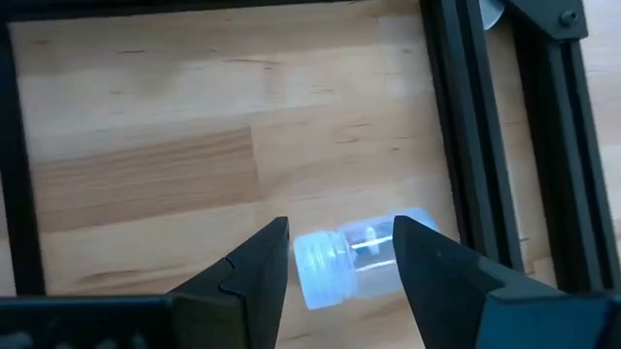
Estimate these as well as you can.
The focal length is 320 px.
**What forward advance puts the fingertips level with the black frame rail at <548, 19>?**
8.0 centimetres forward.

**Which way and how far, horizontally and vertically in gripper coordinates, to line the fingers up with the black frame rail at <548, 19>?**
10.7 centimetres to the right, then 7.4 centimetres up.

